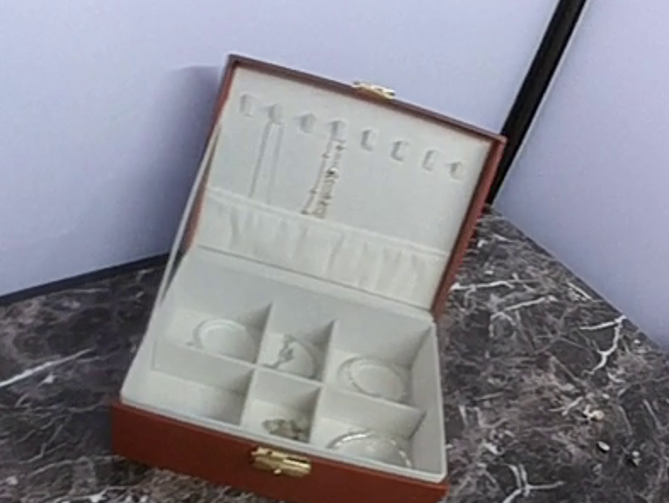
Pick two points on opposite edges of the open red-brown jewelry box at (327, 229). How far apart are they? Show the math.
True span ≈ 31.7 cm
Opposite edges: (269, 497), (359, 85)
Span in the image = √((359 - 269)² + (497 - 85)²) = 422 px
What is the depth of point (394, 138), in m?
0.457
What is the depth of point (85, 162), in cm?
45.9
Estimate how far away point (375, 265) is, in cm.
50.4
